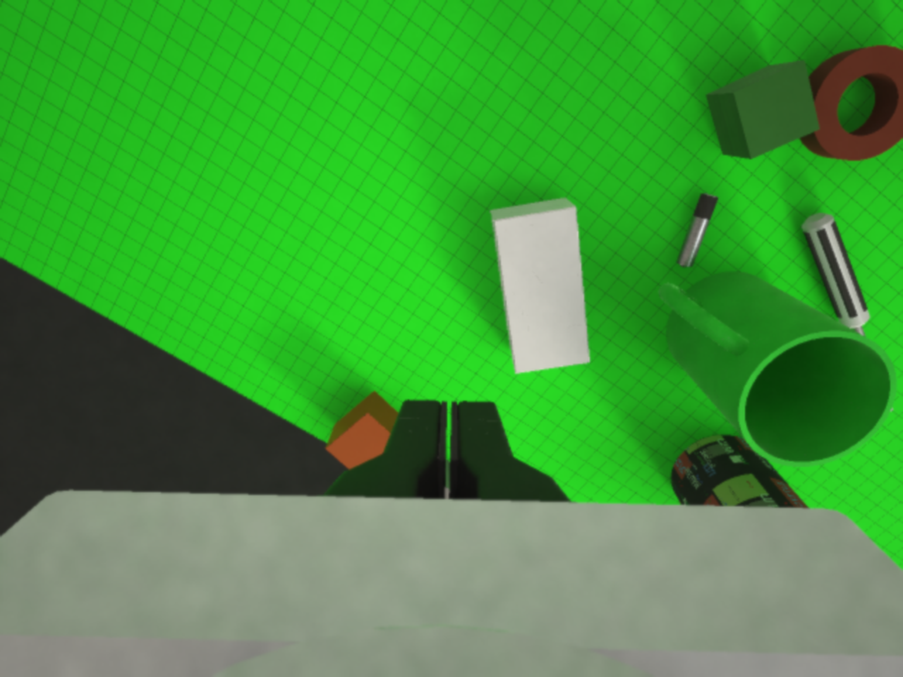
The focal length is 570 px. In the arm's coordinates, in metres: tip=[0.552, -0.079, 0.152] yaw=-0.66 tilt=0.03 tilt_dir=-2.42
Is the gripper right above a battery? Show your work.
Battery: pixel (696, 230)
Spot straight below the gripper: (456, 232)
Error right in the picture ≈ 0.146 m
Error up in the picture ≈ 0.007 m
Picture right, in the arm's axes = (cos(yaw), sin(yaw)) = (cos(-0.66), sin(-0.66)) = (0.790, -0.613)
Picture up, in the arm's axes = (-sin(yaw), cos(yaw)) = (0.613, 0.790)
Move = error right · picture right + error up · picture up = 0.146 · (0.790, -0.613) + 0.007 · (0.613, 0.790) = (0.120, -0.084) m
Target = tip + move = (0.552, -0.079) + (0.120, -0.084) = (0.672, -0.163) m
Distance to move = √(0.120² + (-0.084)²) = 0.146 m
Lined up (within 0.02 m)? 0.146 ≥ 0.02, so no
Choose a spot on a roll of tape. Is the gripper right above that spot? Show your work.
Roll of tape: pixel (882, 114)
Spot straight below the gripper: (456, 232)
Error right in the picture ≈ 0.238 m
Error up in the picture ≈ 0.075 m
Picture right, in the arm's axes = (cos(yaw), sin(yaw)) = (cos(-0.66), sin(-0.66)) = (0.790, -0.613)
Picture up, in the arm's axes = (-sin(yaw), cos(yaw)) = (0.613, 0.790)
Move = error right · picture right + error up · picture up = 0.238 · (0.790, -0.613) + 0.075 · (0.613, 0.790) = (0.234, -0.087) m
Target = tip + move = (0.552, -0.079) + (0.234, -0.087) = (0.786, -0.166) m
Distance to move = √(0.234² + (-0.087)²) = 0.250 m
Lined up (within 0.02 m)? 0.250 ≥ 0.02, so no
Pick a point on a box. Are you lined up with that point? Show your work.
Box: pixel (542, 284)
Spot straight below the gripper: (456, 232)
Error right in the picture ≈ 0.051 m
Error up in the picture ≈ -0.021 m
Picture right, in the arm's axes = (cos(yaw), sin(yaw)) = (cos(-0.66), sin(-0.66)) = (0.790, -0.613)
Picture up, in the arm's axes = (-sin(yaw), cos(yaw)) = (0.613, 0.790)
Move = error right · picture right + error up · picture up = 0.051 · (0.790, -0.613) + (-0.021) · (0.613, 0.790) = (0.027, -0.048) m
Target = tip + move = (0.552, -0.079) + (0.027, -0.048) = (0.579, -0.127) m
Distance to move = √(0.027² + (-0.048)²) = 0.055 m
Lined up (within 0.02 m)? 0.055 ≥ 0.02, so no
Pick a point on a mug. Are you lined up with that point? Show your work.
Mug: pixel (799, 387)
Spot straight below the gripper: (456, 232)
Error right in the picture ≈ 0.207 m
Error up in the picture ≈ -0.077 m
Picture right, in the arm's axes = (cos(yaw), sin(yaw)) = (cos(-0.66), sin(-0.66)) = (0.790, -0.613)
Picture up, in the arm's axes = (-sin(yaw), cos(yaw)) = (0.613, 0.790)
Move = error right · picture right + error up · picture up = 0.207 · (0.790, -0.613) + (-0.077) · (0.613, 0.790) = (0.116, -0.188) m
Target = tip + move = (0.552, -0.079) + (0.116, -0.188) = (0.668, -0.267) m
Distance to move = √(0.116² + (-0.188)²) = 0.221 m
Lined up (within 0.02 m)? 0.221 ≥ 0.02, so no
